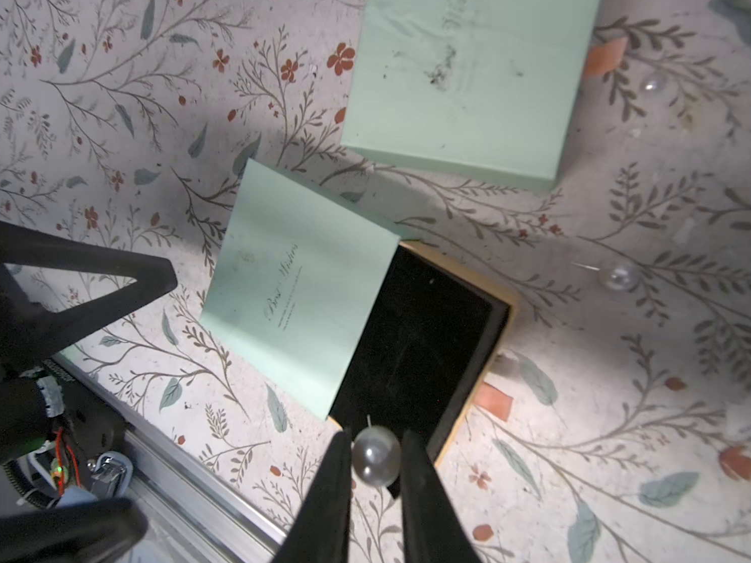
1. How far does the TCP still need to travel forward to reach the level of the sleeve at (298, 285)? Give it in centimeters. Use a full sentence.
Only counting the approach direction, the sleeve at (298, 285) is forward of the fingertip plane by 8.0 cm.
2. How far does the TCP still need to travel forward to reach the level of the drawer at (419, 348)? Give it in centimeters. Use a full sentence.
Only counting the approach direction, the drawer at (419, 348) is forward of the fingertip plane by 4.9 cm.
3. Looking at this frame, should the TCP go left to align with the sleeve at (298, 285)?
Yes.
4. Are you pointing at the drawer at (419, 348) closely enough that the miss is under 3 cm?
Yes.
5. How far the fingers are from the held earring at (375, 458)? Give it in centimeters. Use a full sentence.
The straight-line distance between the gripper tips and the held earring at (375, 458) is 1.2 cm.
